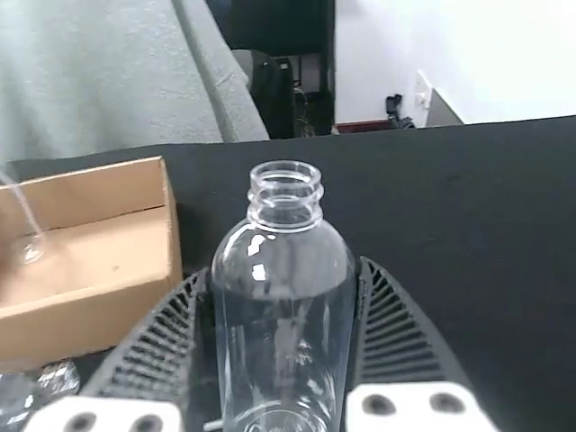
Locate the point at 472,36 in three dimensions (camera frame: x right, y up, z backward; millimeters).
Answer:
(465, 428, -1008)

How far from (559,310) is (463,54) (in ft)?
3.22

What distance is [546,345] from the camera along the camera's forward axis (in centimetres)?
23.7

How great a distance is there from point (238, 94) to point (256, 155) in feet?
0.93

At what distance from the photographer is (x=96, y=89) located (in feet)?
2.06

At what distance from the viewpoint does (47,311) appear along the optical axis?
0.24 m

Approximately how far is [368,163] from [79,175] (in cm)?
26.0

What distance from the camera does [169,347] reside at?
0.10 m

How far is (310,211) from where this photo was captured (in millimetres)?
113

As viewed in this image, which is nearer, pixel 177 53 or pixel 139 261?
pixel 139 261

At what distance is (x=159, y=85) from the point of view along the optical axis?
634 mm

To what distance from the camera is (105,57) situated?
23.90 inches

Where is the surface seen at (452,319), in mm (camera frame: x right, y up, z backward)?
(106, -68, -257)

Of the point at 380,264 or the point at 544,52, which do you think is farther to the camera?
the point at 544,52

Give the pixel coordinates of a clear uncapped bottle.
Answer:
[283,288]

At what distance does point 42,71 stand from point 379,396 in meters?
0.68

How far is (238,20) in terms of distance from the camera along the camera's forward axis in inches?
52.95
